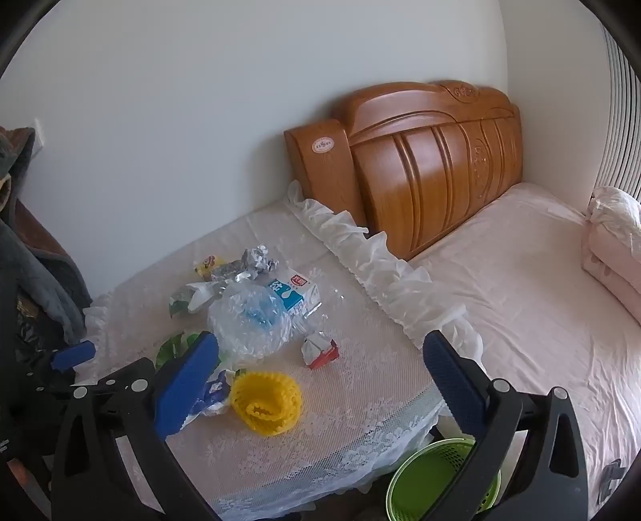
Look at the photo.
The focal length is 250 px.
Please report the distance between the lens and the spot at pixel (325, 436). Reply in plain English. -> Looks like 23.6 cm.
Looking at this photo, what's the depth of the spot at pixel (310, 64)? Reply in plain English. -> I'd estimate 49.8 cm.
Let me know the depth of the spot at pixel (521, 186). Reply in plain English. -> Somewhere near 108.6 cm.
